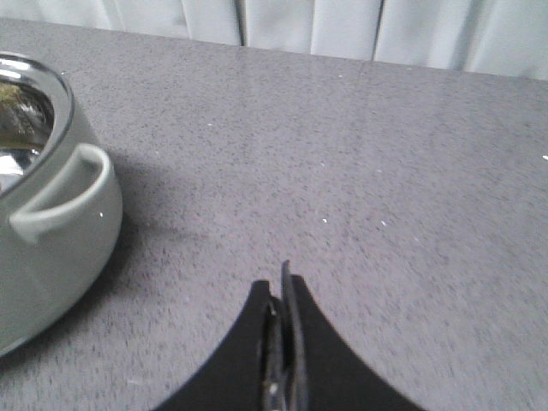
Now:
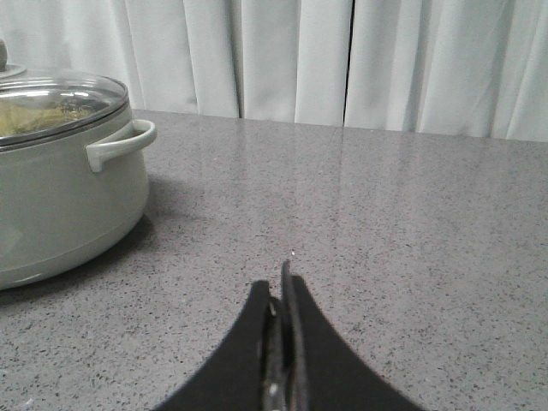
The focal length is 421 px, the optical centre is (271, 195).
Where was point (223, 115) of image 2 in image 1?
[220, 41]
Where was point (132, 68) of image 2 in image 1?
out of view
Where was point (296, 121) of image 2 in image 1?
[313, 52]
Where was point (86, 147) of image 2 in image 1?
[12, 220]
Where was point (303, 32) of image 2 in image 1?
out of view
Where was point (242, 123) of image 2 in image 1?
[244, 56]
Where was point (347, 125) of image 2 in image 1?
[378, 59]
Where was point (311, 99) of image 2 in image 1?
[332, 25]
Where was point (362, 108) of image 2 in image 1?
[399, 38]
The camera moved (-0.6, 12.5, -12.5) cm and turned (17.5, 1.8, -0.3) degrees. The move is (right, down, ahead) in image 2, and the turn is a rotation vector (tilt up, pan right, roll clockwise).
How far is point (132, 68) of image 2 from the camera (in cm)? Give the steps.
Match in image 1: out of view, so can't triangulate
Depth by eye: about 82.4 cm
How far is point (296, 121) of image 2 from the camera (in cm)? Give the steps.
Match in image 1: (313, 52)
Lens distortion: small
Corrected for the turn = (313, 52) rotated by (-17.5, -1.8, 0.3) degrees = (298, 186)
Shift in y = 186 - 121 = 65 px
Pixels from centre = 186 - 195 = -9 px
Depth = (focal length * move down - pixels from centre * move ahead) / shift = (421 * 12.5 - (-9) * (-12.5)) / 65 = (5262.5 - 112.5) / 65 = 5150 / 65 = 79.2 cm
